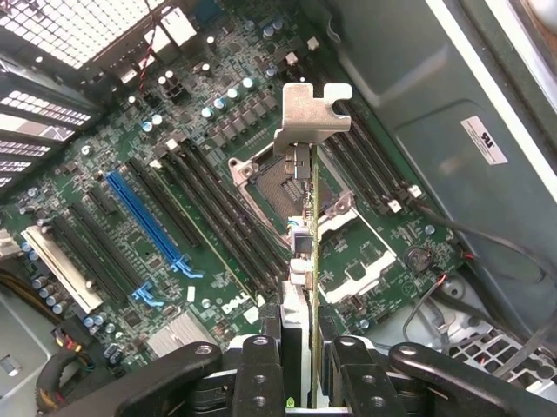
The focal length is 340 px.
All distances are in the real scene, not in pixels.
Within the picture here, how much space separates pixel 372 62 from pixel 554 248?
164 mm

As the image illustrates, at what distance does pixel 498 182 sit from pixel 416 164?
0.090 metres

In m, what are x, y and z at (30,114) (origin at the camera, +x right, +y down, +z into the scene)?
(-0.158, -0.063, 0.217)

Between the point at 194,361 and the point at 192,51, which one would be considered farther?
the point at 192,51

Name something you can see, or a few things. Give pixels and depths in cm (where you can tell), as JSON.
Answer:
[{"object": "green board", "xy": [218, 129], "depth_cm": 28.5}, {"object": "gpu", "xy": [305, 217]}, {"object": "metal end plate", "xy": [311, 114]}]

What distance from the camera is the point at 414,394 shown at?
9.7 centimetres

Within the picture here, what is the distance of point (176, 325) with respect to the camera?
29.3 centimetres

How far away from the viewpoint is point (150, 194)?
0.284 m

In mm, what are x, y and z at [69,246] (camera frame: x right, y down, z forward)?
(-175, 28, 286)

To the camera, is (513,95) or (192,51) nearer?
(513,95)

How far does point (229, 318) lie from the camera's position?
302 mm

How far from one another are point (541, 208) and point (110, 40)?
289 millimetres

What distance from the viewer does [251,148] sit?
287mm

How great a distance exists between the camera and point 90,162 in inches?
11.28

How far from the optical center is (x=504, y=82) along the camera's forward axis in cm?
14.2

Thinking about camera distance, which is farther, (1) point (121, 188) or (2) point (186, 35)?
(1) point (121, 188)

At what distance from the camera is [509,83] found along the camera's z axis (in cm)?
14.2

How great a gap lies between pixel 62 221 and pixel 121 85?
124 mm
